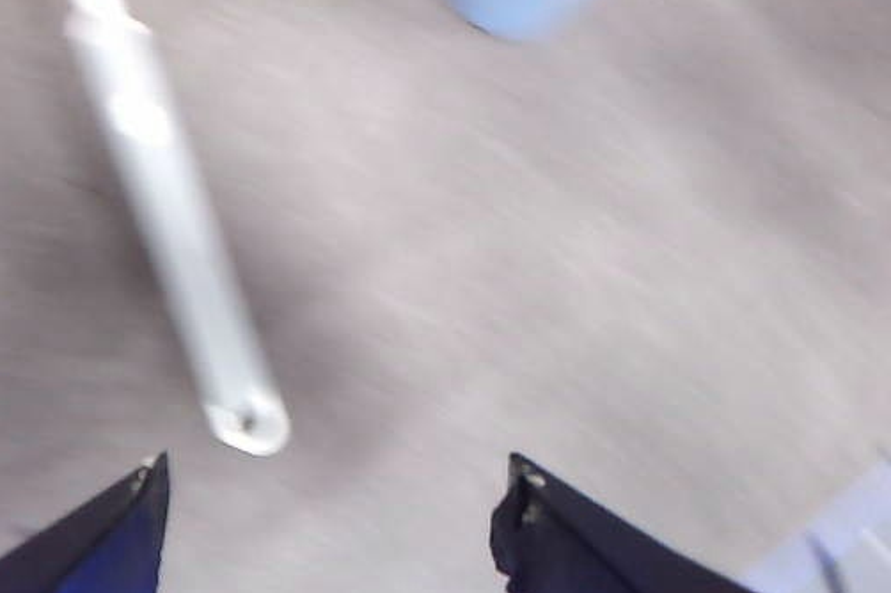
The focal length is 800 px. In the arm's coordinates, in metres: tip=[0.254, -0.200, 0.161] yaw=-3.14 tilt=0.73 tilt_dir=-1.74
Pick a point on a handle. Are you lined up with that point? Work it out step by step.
Handle: at (128, 84)
Going straight down, the gripper lands at: (271, 572)
Gap right in the picture ≈ -0.056 m
Gap up in the picture ≈ 0.163 m
Picture right, in the arm's axes = (cos(yaw), sin(yaw)) = (cos(-3.14), sin(-3.14)) = (-1.000, -0.002)
Picture up, in the arm's axes = (-sin(yaw), cos(yaw)) = (0.002, -1.000)
Move = gap right × picture right + gap up × picture up = -0.056 × (-1.000, -0.002) + 0.163 × (0.002, -1.000) = (0.056, -0.163) m
New position = tip + move = (0.254, -0.200) + (0.056, -0.163) = (0.310, -0.363) m
Length of the move = √(0.056² + (-0.163)²) = 0.172 m
Lined up (within 0.02 m)? 0.172 ≥ 0.02, so no
